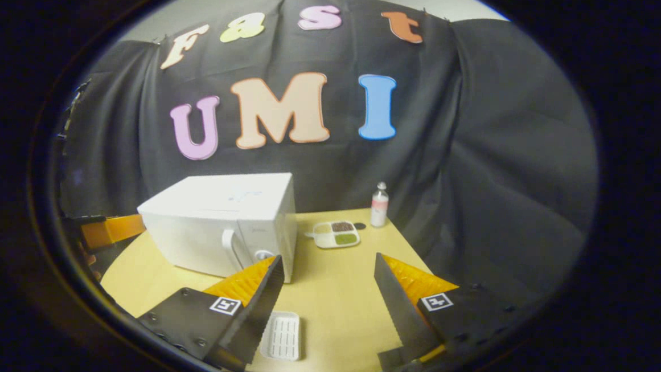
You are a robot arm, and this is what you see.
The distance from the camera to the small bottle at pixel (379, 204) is 640 millimetres.
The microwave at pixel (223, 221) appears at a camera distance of 308 millimetres.
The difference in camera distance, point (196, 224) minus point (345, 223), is -389 millimetres.
